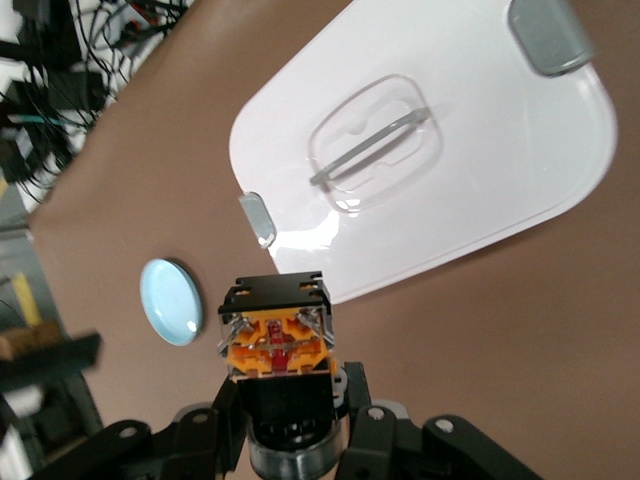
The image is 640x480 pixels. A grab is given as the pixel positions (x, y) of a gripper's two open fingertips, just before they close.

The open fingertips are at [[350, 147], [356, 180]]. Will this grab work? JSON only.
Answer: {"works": true}

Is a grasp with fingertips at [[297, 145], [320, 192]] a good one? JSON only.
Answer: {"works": false, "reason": "off_balance"}

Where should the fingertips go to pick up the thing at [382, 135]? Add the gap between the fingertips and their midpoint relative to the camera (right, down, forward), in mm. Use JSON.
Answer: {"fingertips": [[359, 140], [373, 168]], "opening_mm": 27, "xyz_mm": [38, -75, 335]}

